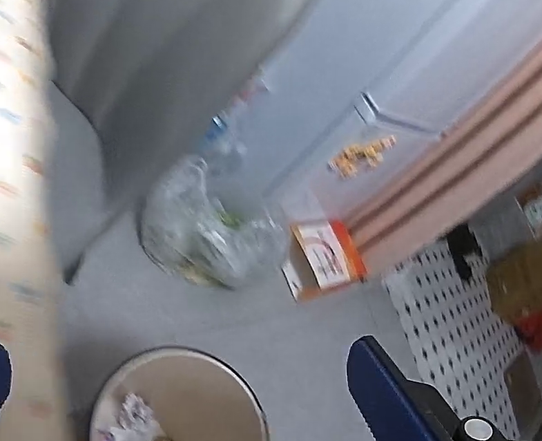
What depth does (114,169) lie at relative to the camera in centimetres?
53.6

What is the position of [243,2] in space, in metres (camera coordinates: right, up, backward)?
(-0.020, 0.237, -0.421)

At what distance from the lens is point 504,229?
2587mm

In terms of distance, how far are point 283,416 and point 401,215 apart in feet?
2.350

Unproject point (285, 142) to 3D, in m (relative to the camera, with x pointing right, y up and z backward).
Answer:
(0.041, 0.200, -1.095)

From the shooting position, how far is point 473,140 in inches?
45.21

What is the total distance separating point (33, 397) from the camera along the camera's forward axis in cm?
11.6

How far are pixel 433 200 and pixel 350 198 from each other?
26.8 centimetres

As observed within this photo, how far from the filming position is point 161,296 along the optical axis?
101.0 centimetres

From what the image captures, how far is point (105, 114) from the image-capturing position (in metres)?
0.570

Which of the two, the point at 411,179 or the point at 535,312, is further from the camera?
the point at 535,312

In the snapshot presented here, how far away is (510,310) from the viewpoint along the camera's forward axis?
7.506ft

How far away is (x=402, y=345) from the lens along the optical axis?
1529 mm

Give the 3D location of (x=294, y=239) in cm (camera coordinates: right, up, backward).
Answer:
(7.2, -5.6, -128.2)

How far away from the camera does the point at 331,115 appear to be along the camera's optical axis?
98.7 cm

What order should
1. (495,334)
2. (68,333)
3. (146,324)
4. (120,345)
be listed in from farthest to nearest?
(495,334), (146,324), (120,345), (68,333)

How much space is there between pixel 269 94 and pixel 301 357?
739 mm

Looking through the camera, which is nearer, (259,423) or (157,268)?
(259,423)

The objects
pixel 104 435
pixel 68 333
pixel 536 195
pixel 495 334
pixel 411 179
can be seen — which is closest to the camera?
pixel 104 435

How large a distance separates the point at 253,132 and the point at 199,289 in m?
0.455

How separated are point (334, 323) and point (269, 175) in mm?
542

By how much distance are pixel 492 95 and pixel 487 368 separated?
146.9 cm

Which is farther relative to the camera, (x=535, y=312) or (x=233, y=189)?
(x=535, y=312)
